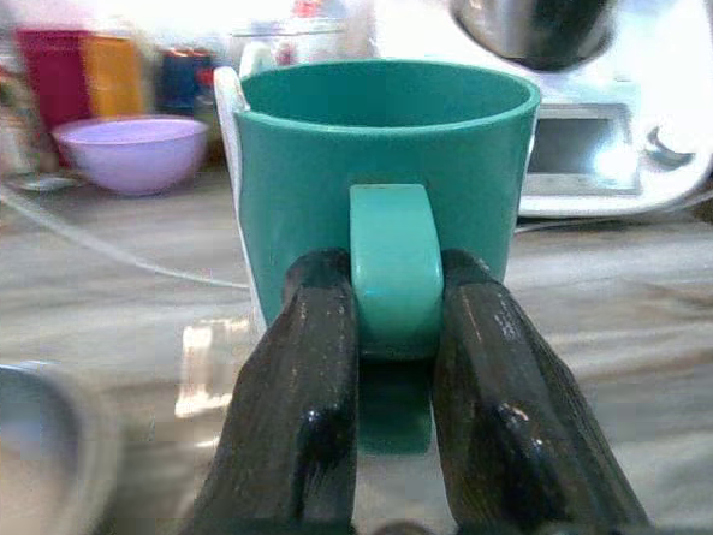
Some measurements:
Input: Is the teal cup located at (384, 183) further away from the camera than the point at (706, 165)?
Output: no
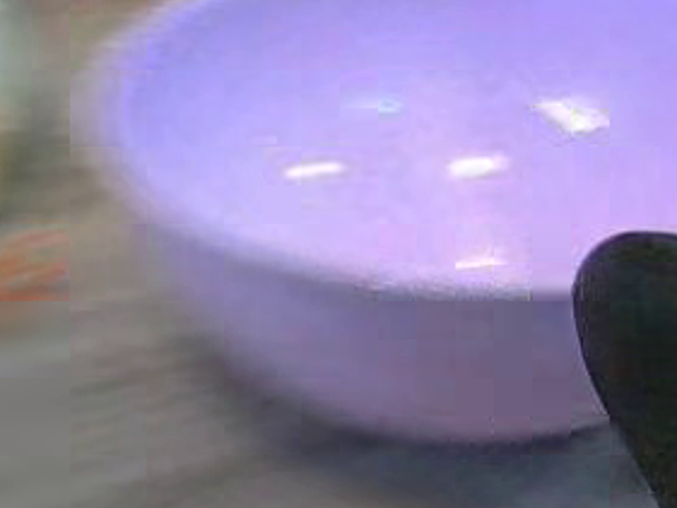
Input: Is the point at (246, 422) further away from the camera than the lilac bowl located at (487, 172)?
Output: no
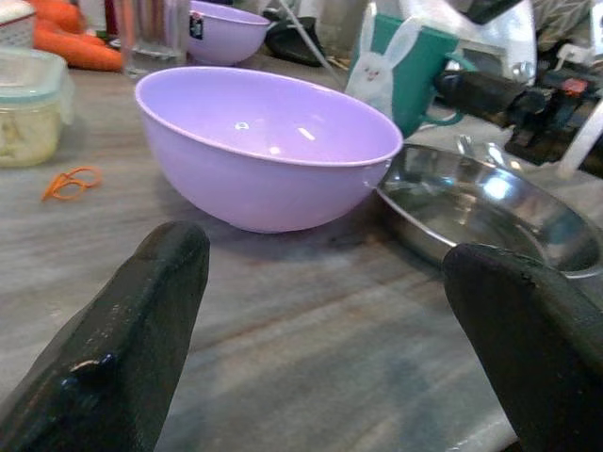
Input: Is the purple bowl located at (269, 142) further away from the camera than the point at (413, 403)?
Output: yes
